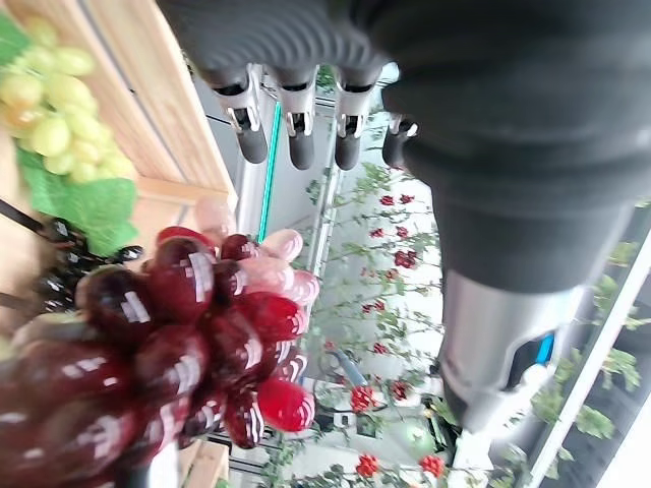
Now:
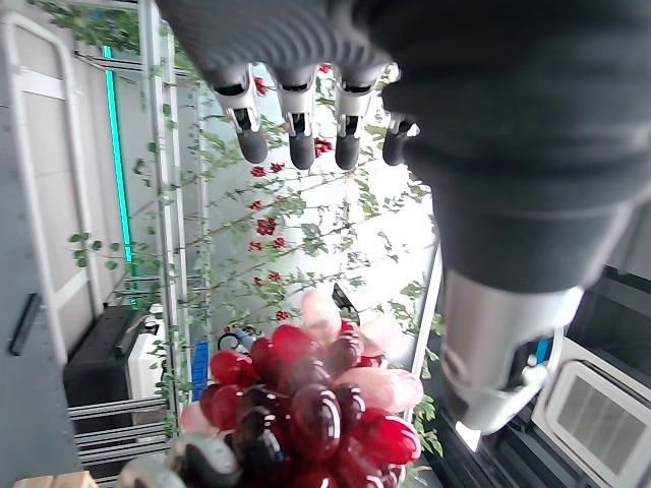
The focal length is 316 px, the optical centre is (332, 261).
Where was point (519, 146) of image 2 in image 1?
on the gripper
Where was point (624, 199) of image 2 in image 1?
on the gripper
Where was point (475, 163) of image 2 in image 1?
on the gripper
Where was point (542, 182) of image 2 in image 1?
on the gripper
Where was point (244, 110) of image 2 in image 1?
on the gripper
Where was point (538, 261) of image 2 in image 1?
on the gripper
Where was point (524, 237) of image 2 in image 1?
on the gripper
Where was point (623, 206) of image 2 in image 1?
on the gripper
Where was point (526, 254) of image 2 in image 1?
on the gripper
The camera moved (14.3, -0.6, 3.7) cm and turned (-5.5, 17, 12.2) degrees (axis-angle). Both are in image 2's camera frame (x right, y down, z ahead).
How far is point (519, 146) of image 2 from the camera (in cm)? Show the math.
In image 1: it moves with the camera, so can't triangulate
Depth by eye ≈ 5.2 cm
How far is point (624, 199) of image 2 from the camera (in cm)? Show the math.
In image 1: it moves with the camera, so can't triangulate
Depth by eye ≈ 5.4 cm
